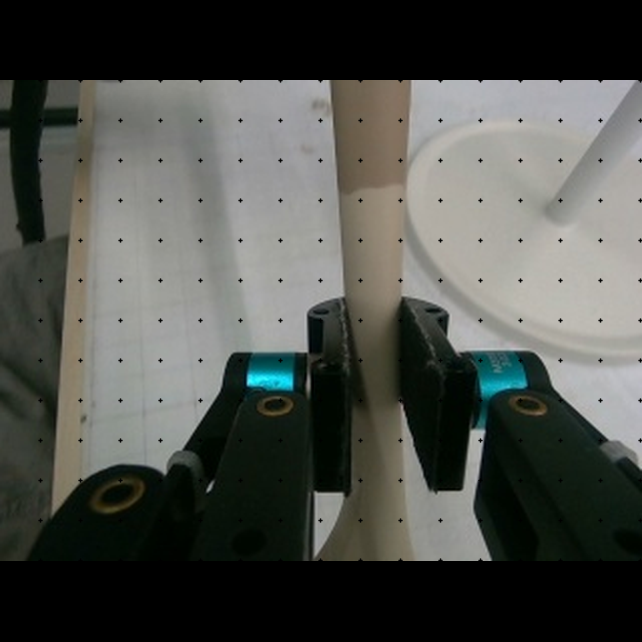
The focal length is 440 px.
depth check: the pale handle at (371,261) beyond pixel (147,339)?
No

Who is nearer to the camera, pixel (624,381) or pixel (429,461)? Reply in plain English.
Checking pixel (624,381) against pixel (429,461), the one with less depth is pixel (429,461).

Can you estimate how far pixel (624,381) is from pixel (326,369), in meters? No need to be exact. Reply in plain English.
distance from pixel (326,369) to pixel (624,381) is roughly 0.23 metres

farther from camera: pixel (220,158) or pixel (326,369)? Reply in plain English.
Of pixel (220,158) and pixel (326,369), the more distant from the viewpoint is pixel (220,158).

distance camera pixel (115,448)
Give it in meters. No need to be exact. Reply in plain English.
The distance between the lens and pixel (115,448) is 0.20 metres.

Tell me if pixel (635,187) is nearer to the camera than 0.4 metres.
Yes

